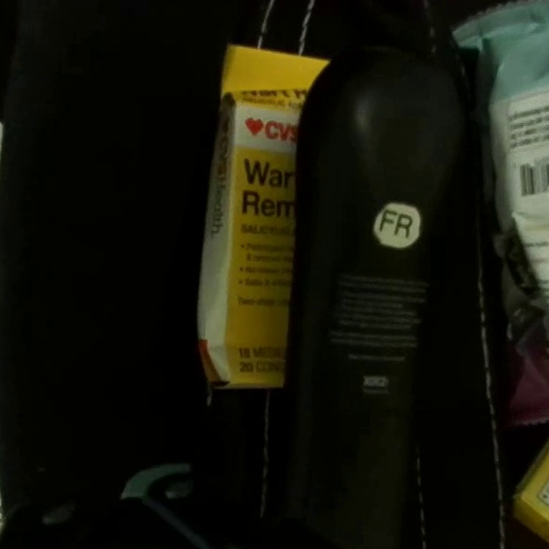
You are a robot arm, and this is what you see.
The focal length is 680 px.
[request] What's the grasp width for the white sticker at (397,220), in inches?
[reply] 0.5
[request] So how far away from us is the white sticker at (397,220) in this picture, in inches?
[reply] 7.4
